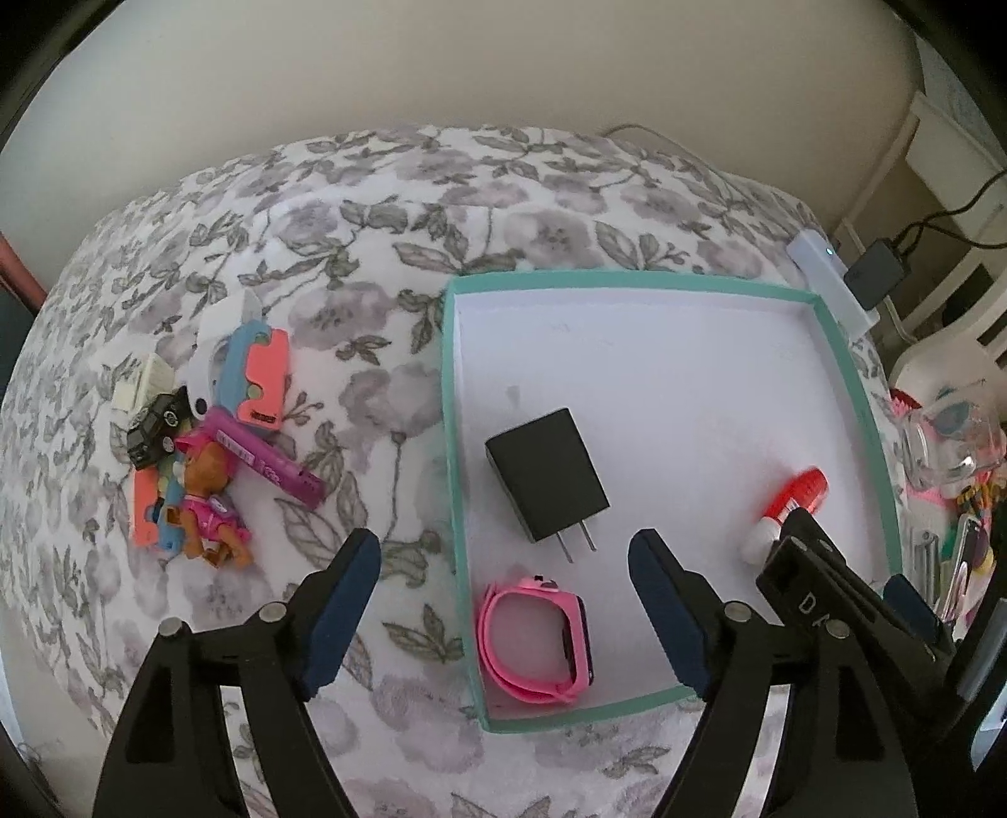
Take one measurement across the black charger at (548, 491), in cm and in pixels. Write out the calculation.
True size ≈ 4.0 cm
Edges: (513, 508), (594, 471)
Apparent size = √((594 − 513)² + (508 − 471)²) = 89 px
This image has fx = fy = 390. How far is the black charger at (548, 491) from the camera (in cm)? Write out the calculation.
Depth = focal length × true size ÷ apparent size = 390 × 4.0 ÷ 89 = 17.5 cm
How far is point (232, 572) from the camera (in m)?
0.175
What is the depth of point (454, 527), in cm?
16.1
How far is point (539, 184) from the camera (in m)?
0.286
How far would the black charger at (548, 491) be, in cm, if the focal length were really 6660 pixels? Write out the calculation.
Depth = focal length × true size ÷ apparent size = 6660 × 4.0 ÷ 89 = 299.3 cm
